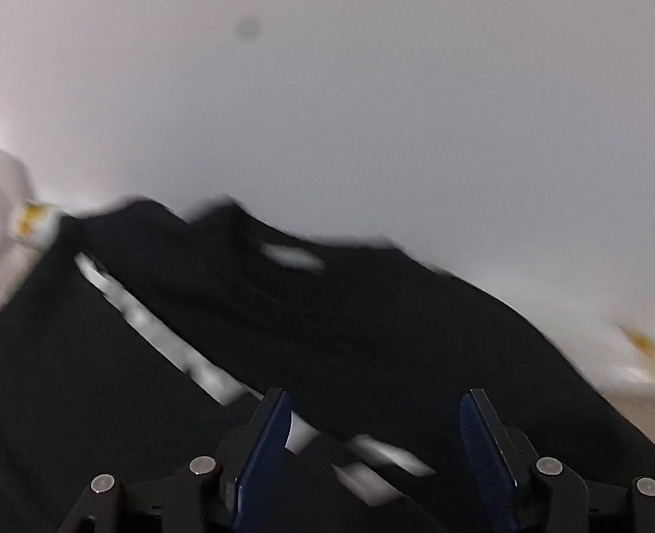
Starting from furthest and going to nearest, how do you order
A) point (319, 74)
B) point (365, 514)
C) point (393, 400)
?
point (319, 74), point (393, 400), point (365, 514)

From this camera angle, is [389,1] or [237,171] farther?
[237,171]

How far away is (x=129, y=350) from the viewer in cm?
20.0

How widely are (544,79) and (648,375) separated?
12.15 inches

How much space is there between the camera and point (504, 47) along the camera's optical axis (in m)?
0.222

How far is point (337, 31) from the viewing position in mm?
243

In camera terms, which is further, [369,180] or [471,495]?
[369,180]

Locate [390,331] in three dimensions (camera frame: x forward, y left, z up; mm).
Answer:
(235, -42, -44)

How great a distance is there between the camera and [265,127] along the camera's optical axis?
304 millimetres

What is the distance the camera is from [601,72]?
0.206 metres

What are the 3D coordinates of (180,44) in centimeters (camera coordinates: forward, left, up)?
(25.9, 13.8, 20.2)

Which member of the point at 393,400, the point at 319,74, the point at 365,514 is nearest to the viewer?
the point at 365,514

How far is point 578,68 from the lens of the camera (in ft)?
0.694

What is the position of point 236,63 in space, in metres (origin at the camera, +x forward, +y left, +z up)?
(0.268, 0.084, 0.177)

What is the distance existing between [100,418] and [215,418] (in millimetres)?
74

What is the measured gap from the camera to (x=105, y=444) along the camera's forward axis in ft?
0.501

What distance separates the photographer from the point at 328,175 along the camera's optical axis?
1.063 ft

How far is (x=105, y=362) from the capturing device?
191 millimetres

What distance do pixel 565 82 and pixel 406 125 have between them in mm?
146

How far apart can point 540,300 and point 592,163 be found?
0.491ft

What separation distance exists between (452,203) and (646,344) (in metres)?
0.282

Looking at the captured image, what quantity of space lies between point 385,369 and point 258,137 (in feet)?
0.754

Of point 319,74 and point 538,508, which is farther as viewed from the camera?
point 319,74
